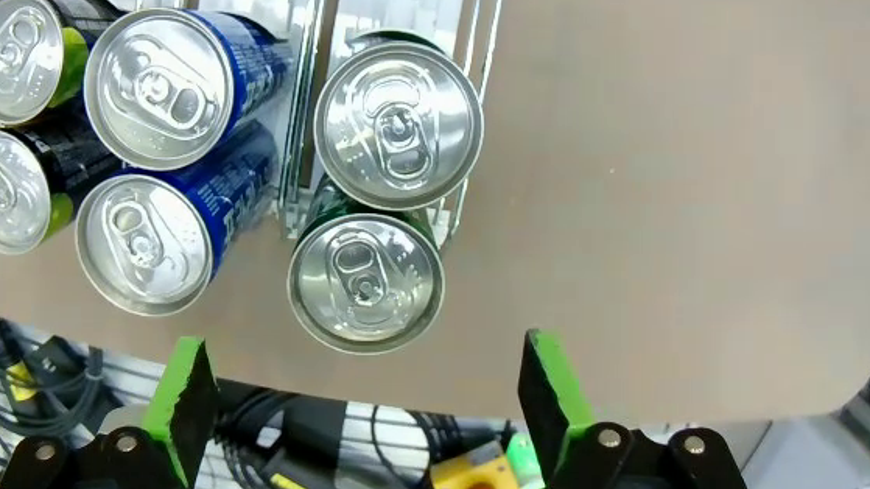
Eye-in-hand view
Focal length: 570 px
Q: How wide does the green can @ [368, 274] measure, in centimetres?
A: About 5.1 centimetres.
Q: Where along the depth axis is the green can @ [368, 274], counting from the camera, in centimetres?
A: About 18.1 centimetres.
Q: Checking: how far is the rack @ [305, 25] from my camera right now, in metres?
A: About 0.291 metres.
